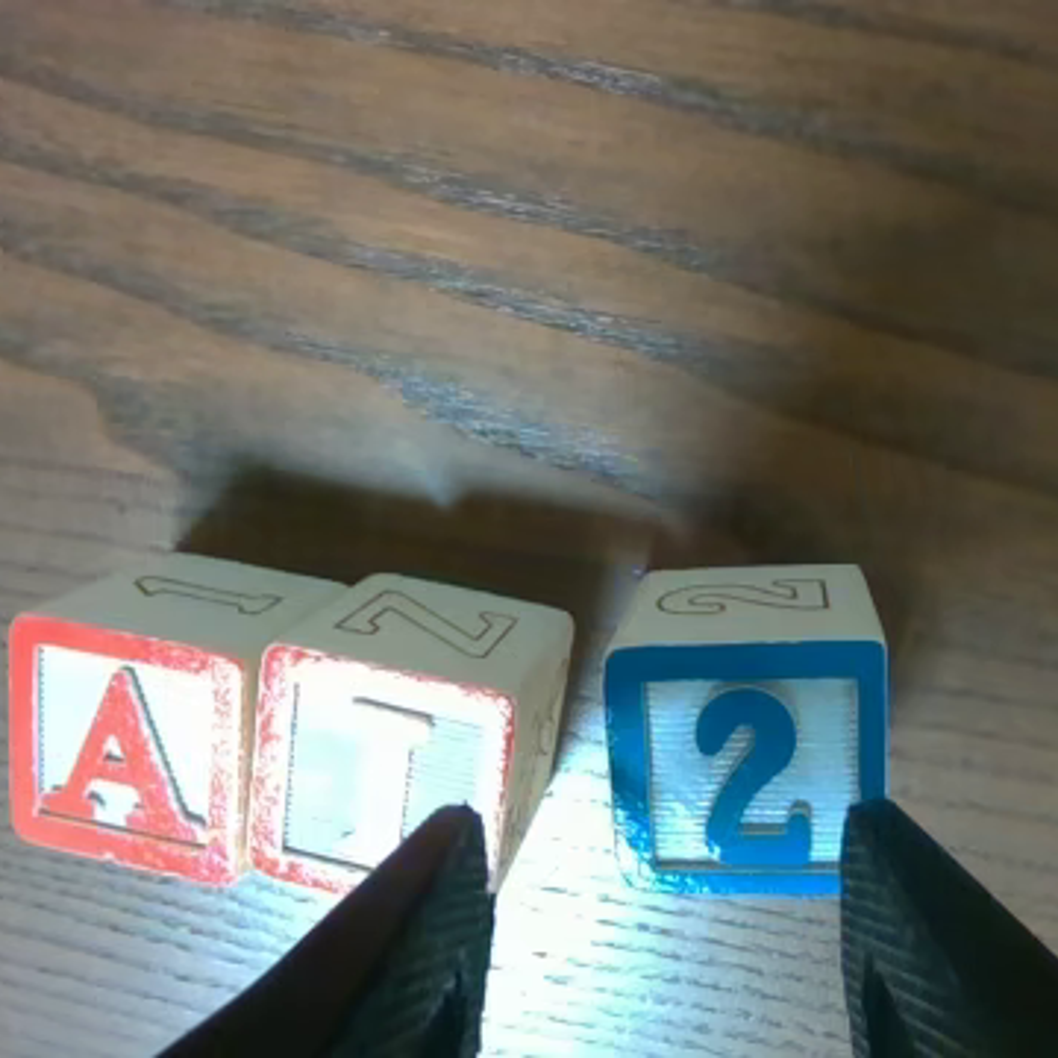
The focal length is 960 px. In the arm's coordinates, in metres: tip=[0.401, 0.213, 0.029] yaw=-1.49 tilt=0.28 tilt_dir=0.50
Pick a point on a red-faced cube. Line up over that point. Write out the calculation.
Red-faced cube: pixel (409, 718)
Going straight down, the gripper lands at: (660, 834)
Error right in the image ≈ -0.028 m
Error up in the image ≈ 0.011 m
Image right, in the arm's axes = (cos(yaw), sin(yaw)) = (cos(-1.49), sin(-1.49)) = (0.081, -0.997)
Image up, in the arm's axes = (-sin(yaw), cos(yaw)) = (0.997, 0.081)
Move = error right · image right + error up · image up = -0.028 · (0.081, -0.997) + 0.011 · (0.997, 0.081) = (0.009, 0.029) m
New position = tip + move = (0.401, 0.213) + (0.009, 0.029) = (0.410, 0.242) m
Length of the move = √(0.009² + 0.029²) = 0.030 m
Lined up to begin with (within 0.02 m)? 0.030 ≥ 0.02, so no
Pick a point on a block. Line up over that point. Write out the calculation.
Block: pixel (750, 662)
Going straight down, the gripper lands at: (660, 834)
Error right in the image ≈ 0.009 m
Error up in the image ≈ 0.018 m
Image right, in the arm's axes = (cos(yaw), sin(yaw)) = (cos(-1.49), sin(-1.49)) = (0.081, -0.997)
Image up, in the arm's axes = (-sin(yaw), cos(yaw)) = (0.997, 0.081)
Move = error right · image right + error up · image up = 0.009 · (0.081, -0.997) + 0.018 · (0.997, 0.081) = (0.019, -0.008) m
New position = tip + move = (0.401, 0.213) + (0.019, -0.008) = (0.420, 0.205) m
Length of the move = √(0.019² + (-0.008)²) = 0.021 m
Lined up to begin with (within 0.02 m)? 0.021 ≥ 0.02, so no
